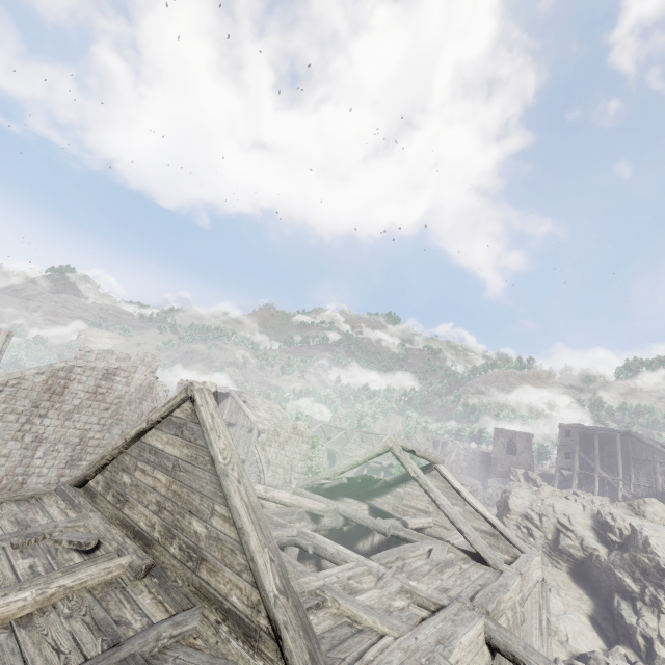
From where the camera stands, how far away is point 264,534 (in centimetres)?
480

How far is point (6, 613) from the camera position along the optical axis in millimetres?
4406

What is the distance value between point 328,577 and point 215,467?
12.0ft

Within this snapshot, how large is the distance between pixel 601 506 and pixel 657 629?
8.27 metres

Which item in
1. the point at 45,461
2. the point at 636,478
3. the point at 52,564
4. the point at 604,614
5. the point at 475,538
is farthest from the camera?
the point at 636,478

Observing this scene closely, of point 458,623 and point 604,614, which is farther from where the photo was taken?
point 604,614

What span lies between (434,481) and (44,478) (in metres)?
23.0

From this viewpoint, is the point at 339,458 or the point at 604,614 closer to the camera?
the point at 604,614

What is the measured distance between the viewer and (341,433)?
50250 millimetres

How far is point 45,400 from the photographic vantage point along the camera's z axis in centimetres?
2017

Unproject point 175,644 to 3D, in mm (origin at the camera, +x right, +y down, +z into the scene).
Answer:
(-2034, 4035, 4297)

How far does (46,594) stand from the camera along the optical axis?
4.75 meters

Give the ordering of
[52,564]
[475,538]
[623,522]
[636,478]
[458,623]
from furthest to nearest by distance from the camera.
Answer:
[636,478], [623,522], [475,538], [458,623], [52,564]

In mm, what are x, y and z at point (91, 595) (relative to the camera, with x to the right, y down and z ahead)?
(-3575, 3915, 4941)

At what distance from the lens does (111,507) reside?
7309 millimetres

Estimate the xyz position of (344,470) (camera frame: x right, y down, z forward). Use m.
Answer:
(0.52, 6.00, 14.50)

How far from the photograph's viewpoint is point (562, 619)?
16.2 meters

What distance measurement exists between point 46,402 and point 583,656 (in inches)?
1192

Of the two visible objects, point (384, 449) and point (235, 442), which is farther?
point (235, 442)

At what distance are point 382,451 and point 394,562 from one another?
203 inches

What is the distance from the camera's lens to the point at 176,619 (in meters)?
4.53

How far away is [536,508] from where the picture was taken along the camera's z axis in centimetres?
2227

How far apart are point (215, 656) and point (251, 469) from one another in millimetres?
29332
